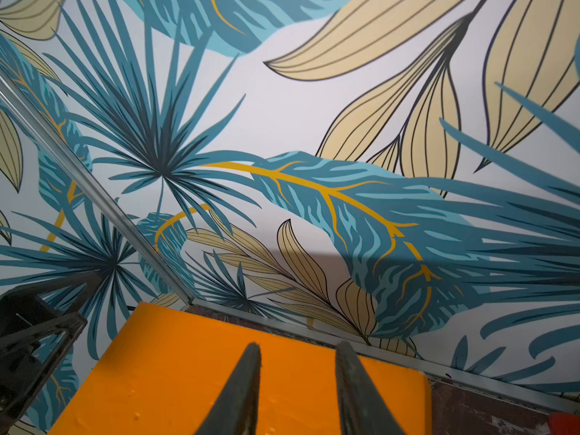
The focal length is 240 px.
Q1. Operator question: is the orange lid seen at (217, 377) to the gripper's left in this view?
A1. yes

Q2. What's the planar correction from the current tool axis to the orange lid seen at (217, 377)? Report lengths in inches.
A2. left 3.0 inches, down 5.8 inches

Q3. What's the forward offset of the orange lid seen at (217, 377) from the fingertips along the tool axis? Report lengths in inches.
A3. ~3.2 inches

